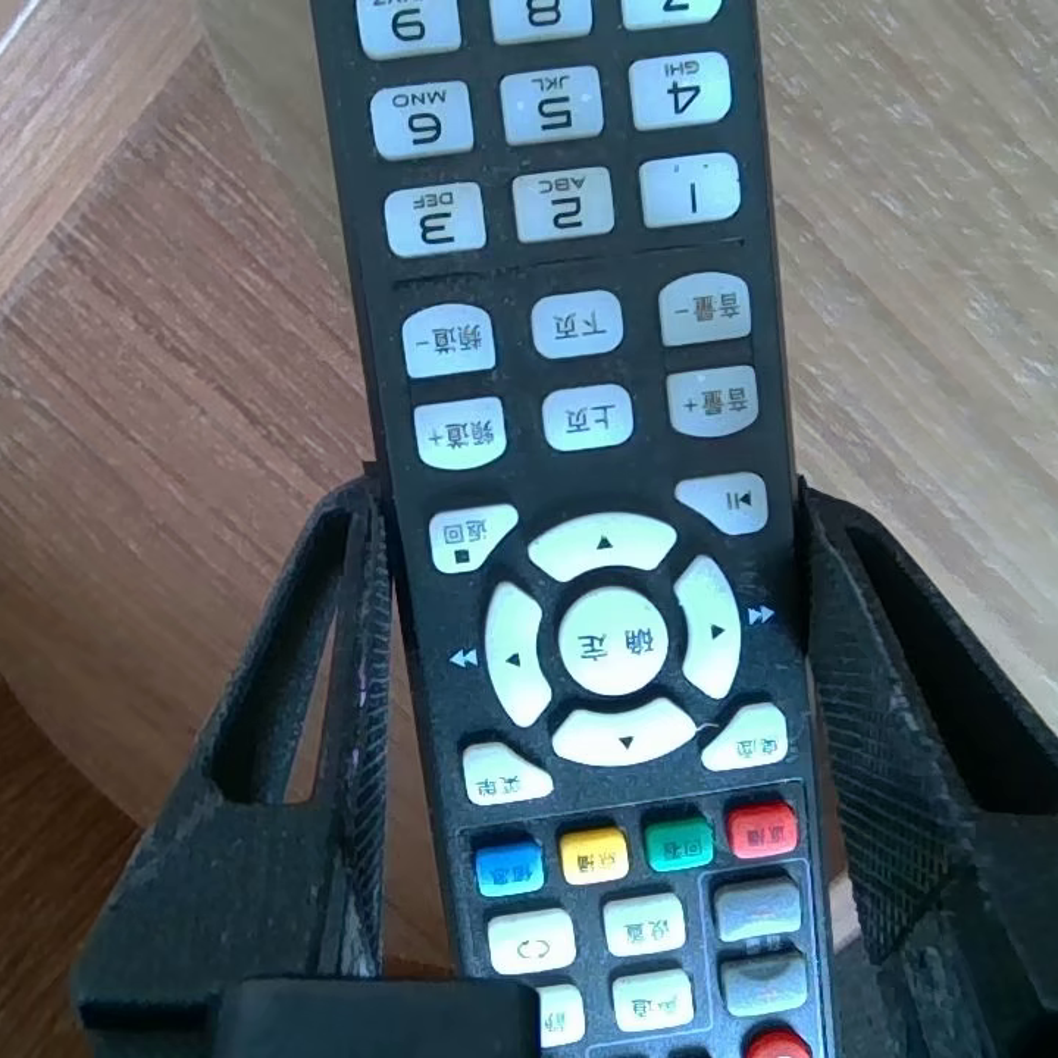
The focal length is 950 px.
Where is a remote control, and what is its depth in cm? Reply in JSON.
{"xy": [548, 127], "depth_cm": 10.3}
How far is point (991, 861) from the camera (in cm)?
6.9
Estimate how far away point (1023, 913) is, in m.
0.07
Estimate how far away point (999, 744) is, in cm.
8.1
